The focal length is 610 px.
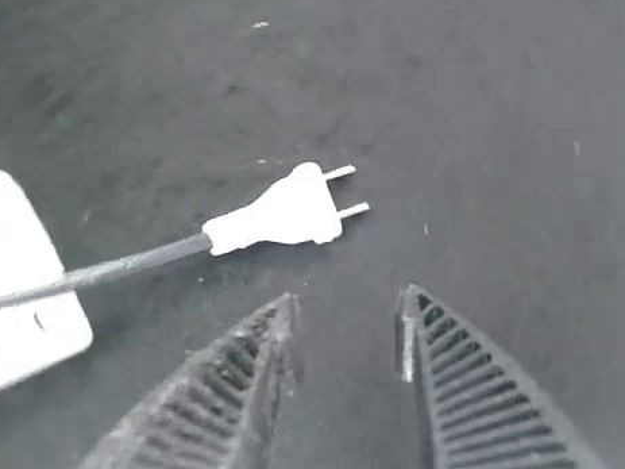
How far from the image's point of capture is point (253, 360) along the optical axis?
0.364 ft

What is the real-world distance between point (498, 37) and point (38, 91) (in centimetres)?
15.4

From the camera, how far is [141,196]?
0.183 metres

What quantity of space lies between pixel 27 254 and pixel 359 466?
0.113m

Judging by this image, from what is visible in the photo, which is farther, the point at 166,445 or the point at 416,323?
the point at 416,323

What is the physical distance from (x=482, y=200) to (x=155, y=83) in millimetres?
114

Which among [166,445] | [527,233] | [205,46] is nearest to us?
[166,445]

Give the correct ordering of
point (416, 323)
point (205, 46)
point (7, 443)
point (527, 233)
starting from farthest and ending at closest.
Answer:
1. point (527, 233)
2. point (205, 46)
3. point (7, 443)
4. point (416, 323)

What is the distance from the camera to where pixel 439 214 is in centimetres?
20.6

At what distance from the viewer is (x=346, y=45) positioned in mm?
204

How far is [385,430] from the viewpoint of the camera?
0.192m

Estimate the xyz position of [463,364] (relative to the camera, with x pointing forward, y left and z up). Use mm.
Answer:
(106, -26, -23)

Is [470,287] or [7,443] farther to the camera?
[470,287]

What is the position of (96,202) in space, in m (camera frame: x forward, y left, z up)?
(0.180, 0.062, 0.009)

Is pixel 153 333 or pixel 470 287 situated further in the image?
pixel 470 287

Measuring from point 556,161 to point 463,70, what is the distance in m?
0.048

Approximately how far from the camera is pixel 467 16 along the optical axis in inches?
8.55

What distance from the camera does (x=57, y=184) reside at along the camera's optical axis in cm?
17.9

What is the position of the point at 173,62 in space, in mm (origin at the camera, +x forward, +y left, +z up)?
(190, 42, 52)

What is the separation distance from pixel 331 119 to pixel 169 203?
0.058 meters

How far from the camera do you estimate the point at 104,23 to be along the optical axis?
0.186 m

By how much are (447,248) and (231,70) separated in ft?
0.298

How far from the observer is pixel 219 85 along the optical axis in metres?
0.193
